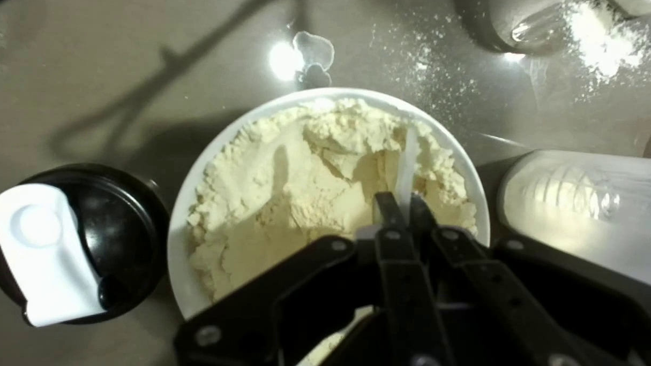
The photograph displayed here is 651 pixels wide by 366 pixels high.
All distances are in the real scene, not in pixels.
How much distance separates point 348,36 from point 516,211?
158mm

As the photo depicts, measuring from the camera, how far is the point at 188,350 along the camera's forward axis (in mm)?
81

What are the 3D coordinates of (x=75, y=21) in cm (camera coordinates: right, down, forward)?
(-13.9, -9.0, 22.0)

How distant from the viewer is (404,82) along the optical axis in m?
0.255

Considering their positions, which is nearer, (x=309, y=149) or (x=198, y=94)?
(x=309, y=149)

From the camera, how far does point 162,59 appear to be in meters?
0.231

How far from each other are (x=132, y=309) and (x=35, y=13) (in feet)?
0.575

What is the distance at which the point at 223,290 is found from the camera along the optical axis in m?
0.196

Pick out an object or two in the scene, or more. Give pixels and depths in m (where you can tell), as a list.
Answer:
- powder [323, 196]: 0.229 m
- white bowl [178, 249]: 0.185 m
- thin pale scoop handle [407, 162]

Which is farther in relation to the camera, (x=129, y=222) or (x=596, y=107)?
(x=596, y=107)

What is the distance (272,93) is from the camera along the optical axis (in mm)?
244

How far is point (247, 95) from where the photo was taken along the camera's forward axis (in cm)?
24.2

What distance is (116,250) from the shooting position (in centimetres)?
21.9

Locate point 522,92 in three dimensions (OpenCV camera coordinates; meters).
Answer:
(0.136, -0.063, 0.268)

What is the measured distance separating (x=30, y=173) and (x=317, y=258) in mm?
209

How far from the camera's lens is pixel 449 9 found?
250mm

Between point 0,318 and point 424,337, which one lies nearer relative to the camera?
point 424,337

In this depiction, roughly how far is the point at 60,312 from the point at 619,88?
37.9cm
